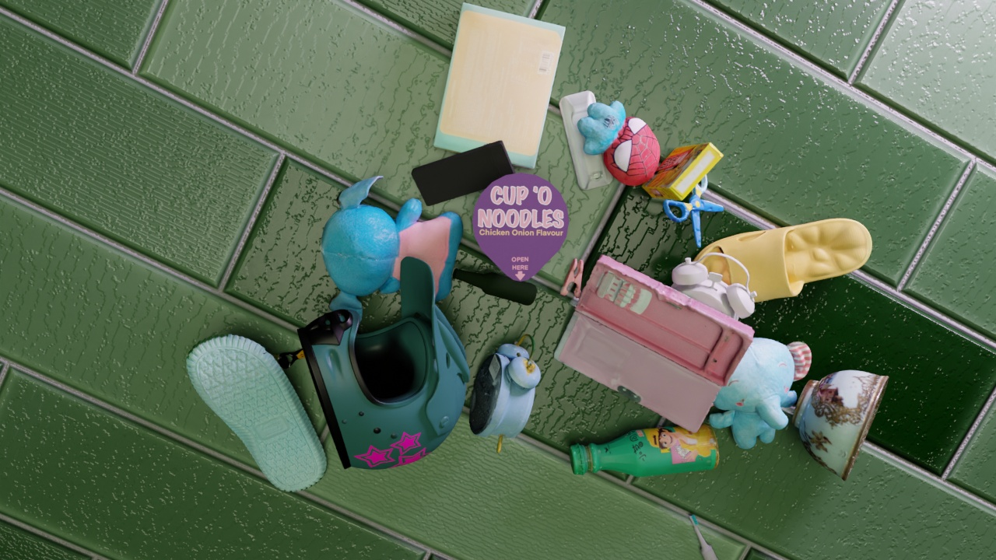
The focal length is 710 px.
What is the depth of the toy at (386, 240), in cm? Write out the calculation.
Edges: (320, 245), (459, 245)
Real span across the view ≈ 19.0 cm
Span in the image = 459 - 320 = 139 px
Distance from the camera = focal length · real span / span in the image = 710 · 19.0 / 139 = 97.1 cm
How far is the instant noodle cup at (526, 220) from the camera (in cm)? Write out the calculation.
Edges: (487, 256), (555, 188)
Real span across the view ≈ 13.1 cm
Span in the image = √((555 - 487)² + (256 - 188)²) = 96 px
Distance from the camera = focal length · real span / span in the image = 710 · 13.1 / 96 = 96.9 cm
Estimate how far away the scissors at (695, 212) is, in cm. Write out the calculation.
Edges: (668, 199), (699, 249)
Real span across the view ≈ 8.1 cm
Span in the image = √((699 - 668)² + (249 - 199)²) = 59 px
Distance from the camera = focal length · real span / span in the image = 710 · 8.1 / 59 = 97.5 cm
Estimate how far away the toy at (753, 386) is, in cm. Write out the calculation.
Edges: (804, 343), (737, 445)
Real span across the view ≈ 17.6 cm
Span in the image = √((804 - 737)² + (445 - 343)²) = 122 px
Distance from the camera = focal length · real span / span in the image = 710 · 17.6 / 122 = 102.4 cm
